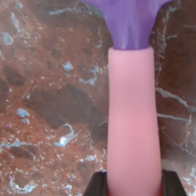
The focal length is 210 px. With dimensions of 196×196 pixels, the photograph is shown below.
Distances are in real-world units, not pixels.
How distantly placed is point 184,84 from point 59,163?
0.268 feet

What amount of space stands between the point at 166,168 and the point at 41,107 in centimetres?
7.0

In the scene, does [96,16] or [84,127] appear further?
[84,127]

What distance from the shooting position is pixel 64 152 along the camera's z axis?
0.126 meters

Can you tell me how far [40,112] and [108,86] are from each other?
4.0cm

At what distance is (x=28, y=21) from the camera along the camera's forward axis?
95 millimetres

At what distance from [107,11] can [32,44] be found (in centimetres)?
4.4

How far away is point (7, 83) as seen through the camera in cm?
11.4

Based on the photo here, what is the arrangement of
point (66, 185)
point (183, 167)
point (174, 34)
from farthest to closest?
point (66, 185) → point (183, 167) → point (174, 34)

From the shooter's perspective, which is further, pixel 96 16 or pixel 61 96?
pixel 61 96

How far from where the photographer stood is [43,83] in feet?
0.355

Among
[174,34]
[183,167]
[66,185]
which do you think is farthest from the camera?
[66,185]

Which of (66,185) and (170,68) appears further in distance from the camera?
(66,185)

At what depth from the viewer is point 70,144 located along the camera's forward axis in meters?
0.122

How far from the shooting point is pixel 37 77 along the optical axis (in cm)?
10.8

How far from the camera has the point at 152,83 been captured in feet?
0.246

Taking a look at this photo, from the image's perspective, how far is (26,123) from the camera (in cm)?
12.4

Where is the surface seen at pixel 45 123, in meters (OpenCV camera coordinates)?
(-0.026, 0.011, 0.120)

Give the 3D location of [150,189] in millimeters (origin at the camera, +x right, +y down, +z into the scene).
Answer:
(20, 31, 82)

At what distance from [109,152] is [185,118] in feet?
0.123

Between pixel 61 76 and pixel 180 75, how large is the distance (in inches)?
2.16

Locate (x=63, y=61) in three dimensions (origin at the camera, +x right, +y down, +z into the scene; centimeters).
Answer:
(-1.5, -1.6, 9.9)

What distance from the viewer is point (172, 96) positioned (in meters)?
0.091
